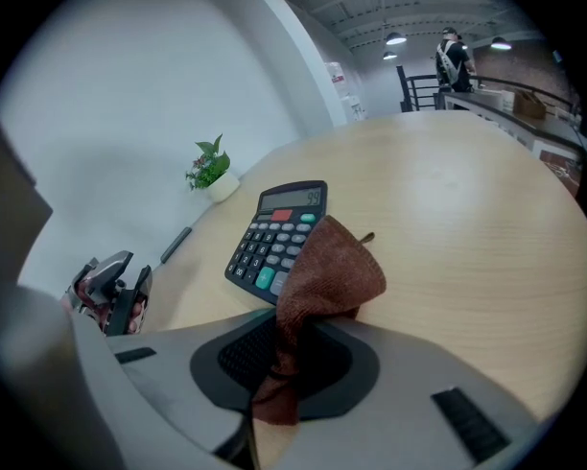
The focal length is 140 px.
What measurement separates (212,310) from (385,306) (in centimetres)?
21.4

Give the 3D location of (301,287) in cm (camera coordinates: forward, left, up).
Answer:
(9.2, -0.5, -3.5)

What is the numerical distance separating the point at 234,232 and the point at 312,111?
48.99 inches

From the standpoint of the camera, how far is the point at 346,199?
208mm

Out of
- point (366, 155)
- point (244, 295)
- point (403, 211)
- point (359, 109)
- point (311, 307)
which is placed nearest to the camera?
point (311, 307)

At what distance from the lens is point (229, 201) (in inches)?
18.78

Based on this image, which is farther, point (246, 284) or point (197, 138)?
point (197, 138)

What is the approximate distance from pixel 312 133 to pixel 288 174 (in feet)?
3.430

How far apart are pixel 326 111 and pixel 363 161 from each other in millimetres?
1091

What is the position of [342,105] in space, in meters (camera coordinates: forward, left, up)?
(1.282, -0.572, 1.486)

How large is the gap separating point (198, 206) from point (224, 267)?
0.481 m

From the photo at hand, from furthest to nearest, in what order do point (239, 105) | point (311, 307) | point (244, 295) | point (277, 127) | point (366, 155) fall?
point (277, 127), point (239, 105), point (366, 155), point (244, 295), point (311, 307)

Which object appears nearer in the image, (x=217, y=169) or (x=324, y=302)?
(x=324, y=302)

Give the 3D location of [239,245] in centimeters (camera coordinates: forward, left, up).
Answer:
(19.9, 7.8, -1.4)

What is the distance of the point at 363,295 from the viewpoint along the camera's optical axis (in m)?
0.086

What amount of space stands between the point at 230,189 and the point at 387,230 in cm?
54.7

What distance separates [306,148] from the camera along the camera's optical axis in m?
0.510

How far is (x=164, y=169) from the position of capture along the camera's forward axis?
0.431m

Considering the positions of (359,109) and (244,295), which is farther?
(359,109)

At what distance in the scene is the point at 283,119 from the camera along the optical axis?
93.0 cm

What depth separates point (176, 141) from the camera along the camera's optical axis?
44.3 centimetres

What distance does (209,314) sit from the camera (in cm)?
17.6

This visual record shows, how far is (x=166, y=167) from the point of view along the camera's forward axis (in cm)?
43.6
